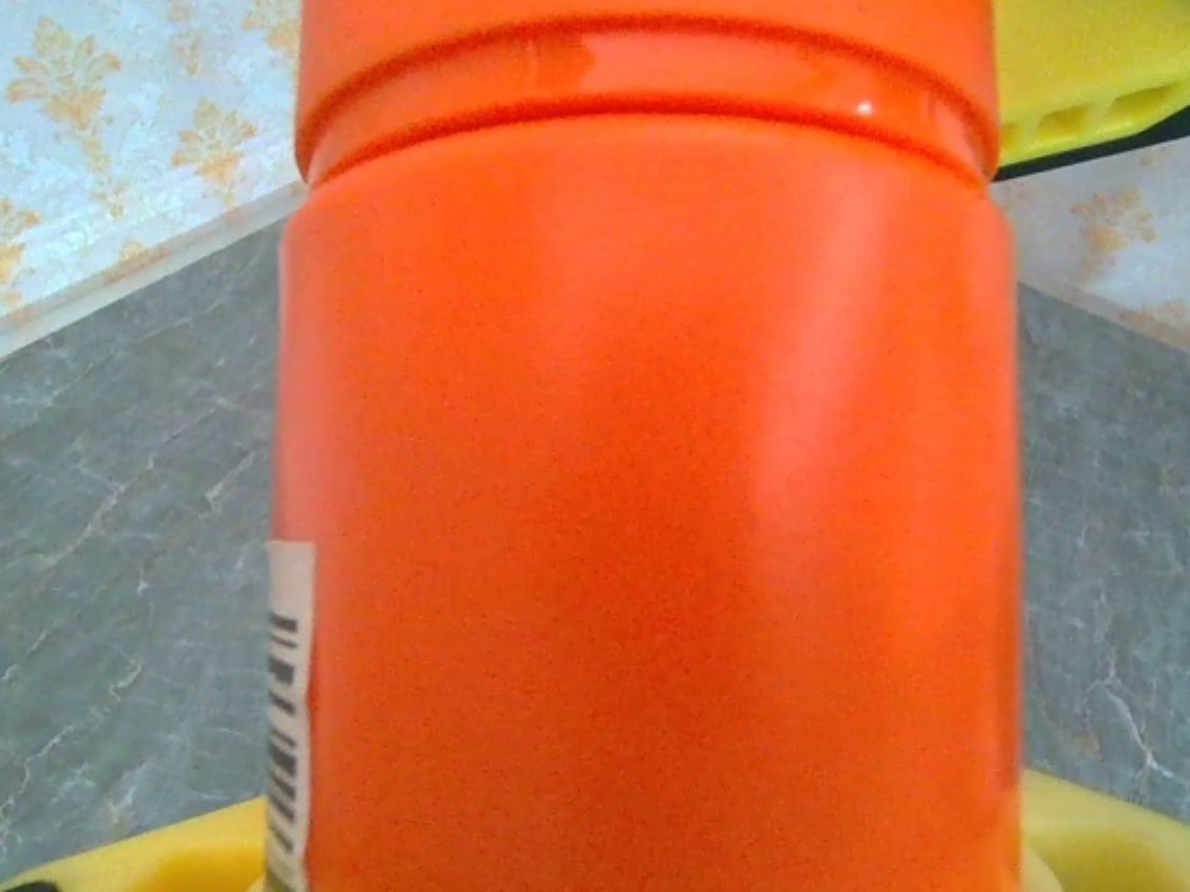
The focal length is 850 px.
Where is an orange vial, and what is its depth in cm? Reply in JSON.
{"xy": [643, 662], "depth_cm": 4.9}
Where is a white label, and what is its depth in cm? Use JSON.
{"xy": [289, 559], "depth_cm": 5.9}
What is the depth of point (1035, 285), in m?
0.641
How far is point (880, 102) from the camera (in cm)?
5.2
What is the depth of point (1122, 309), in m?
0.642
